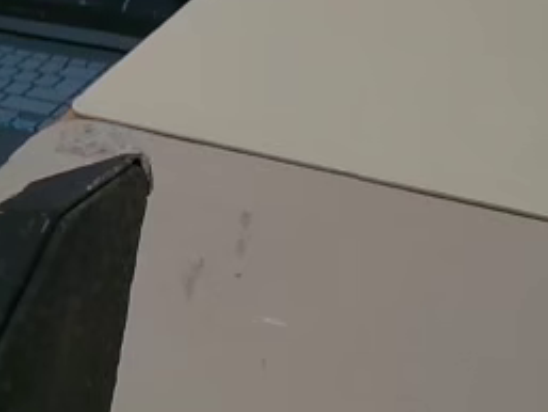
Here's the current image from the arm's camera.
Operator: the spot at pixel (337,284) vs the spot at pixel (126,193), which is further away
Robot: spot at pixel (337,284)
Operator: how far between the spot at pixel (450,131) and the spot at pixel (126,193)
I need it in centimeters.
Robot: 23.3
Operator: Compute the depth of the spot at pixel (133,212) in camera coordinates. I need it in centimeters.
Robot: 10.0
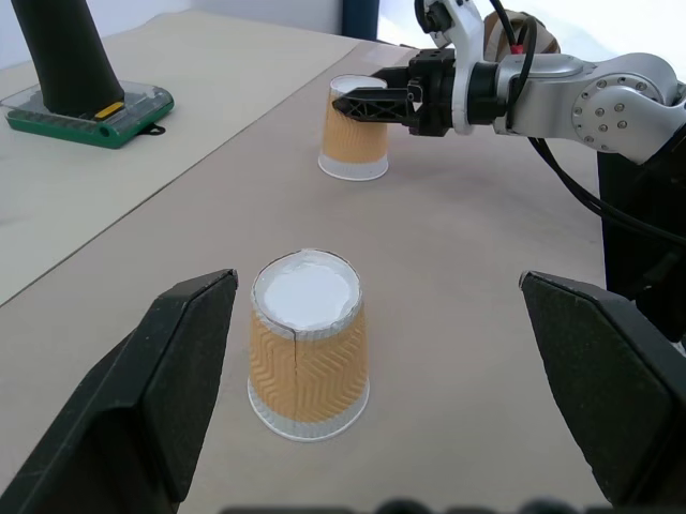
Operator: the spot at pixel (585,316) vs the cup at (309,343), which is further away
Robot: cup at (309,343)
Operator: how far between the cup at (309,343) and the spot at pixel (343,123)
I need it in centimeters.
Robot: 25.8
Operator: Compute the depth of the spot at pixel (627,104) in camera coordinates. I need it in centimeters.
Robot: 28.6
